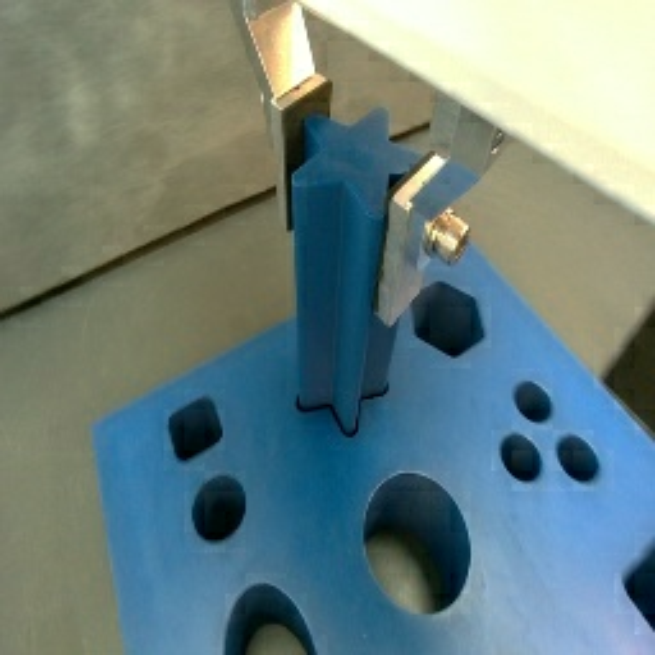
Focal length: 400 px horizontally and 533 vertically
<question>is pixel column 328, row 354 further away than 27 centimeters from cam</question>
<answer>no</answer>
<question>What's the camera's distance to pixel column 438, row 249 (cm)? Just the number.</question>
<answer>11</answer>
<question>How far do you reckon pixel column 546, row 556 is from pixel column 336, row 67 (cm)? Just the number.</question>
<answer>35</answer>
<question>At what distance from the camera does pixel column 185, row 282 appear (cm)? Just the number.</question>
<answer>31</answer>
